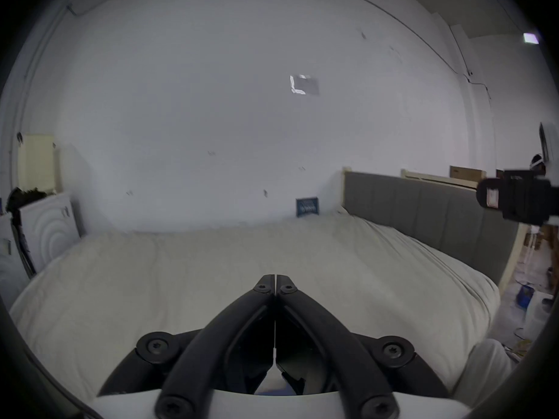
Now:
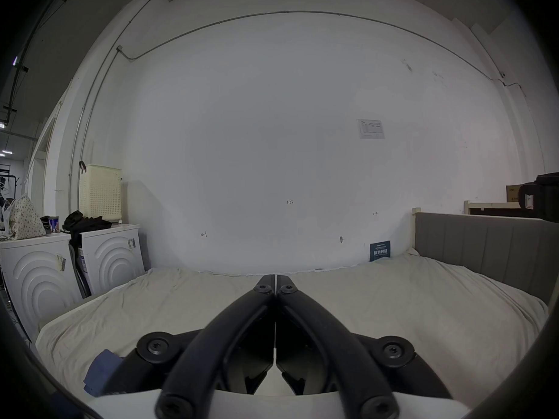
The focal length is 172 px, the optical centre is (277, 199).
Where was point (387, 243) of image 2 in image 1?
[315, 200]
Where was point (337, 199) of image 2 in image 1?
[261, 151]
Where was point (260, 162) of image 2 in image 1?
[184, 113]
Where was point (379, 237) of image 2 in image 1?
[306, 193]
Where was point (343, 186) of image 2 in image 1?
[268, 139]
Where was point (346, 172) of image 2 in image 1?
[273, 126]
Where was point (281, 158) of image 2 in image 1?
[206, 109]
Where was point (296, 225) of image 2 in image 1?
[218, 177]
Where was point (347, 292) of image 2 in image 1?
[264, 244]
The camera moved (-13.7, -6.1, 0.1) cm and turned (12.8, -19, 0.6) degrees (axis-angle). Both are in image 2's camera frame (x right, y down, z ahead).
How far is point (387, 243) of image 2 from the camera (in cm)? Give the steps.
Match in image 1: (315, 200)
Lens distortion: too large to triangulate
Estimated depth ≈ 109.9 cm
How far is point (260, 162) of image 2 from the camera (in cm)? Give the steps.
Match in image 1: (184, 113)
Lens distortion: too large to triangulate
Estimated depth ≈ 116.6 cm
